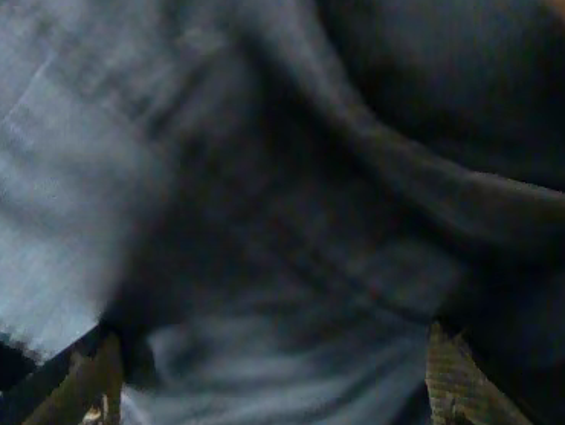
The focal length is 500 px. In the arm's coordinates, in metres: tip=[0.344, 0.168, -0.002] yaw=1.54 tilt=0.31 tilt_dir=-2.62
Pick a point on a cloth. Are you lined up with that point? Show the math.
Cloth: pixel (238, 130)
Going straight down, the gripper lands at: (288, 314)
Gap right in the image ≈ -0.011 m
Gap up in the image ≈ 0.043 m
Image right, in the arm's axes = (cos(yaw), sin(yaw)) = (cos(1.54), sin(1.54)) = (0.031, 1.000)
Image up, in the arm's axes = (-sin(yaw), cos(yaw)) = (-1.000, 0.031)
Move = gap right · image right + gap up · image up = -0.011 · (0.031, 1.000) + 0.043 · (-1.000, 0.031) = (-0.043, -0.010) m
Goal = tip + move = (0.344, 0.168) + (-0.043, -0.010) = (0.301, 0.158) m
Length of the move = √((-0.043)² + (-0.010)²) = 0.044 m
Lined up (within 0.02 m)? 0.044 ≥ 0.02, so no
